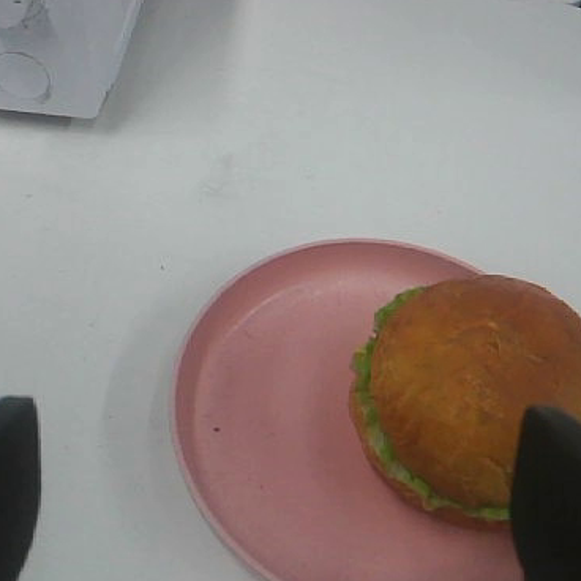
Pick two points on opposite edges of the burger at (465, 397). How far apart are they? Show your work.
Real span: about 10.7 cm
Edge pixels: (376, 466), (577, 313)
Span in pixels = sqrt((577 - 376)^2 + (466 - 313)^2) = 253 px
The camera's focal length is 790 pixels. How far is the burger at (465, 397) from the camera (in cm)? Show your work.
Depth = focal length * real span / span in pixels = 790 * 10.7 / 253 = 33.4 cm
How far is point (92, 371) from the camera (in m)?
0.407
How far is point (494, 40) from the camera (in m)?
0.637
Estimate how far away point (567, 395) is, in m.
0.308
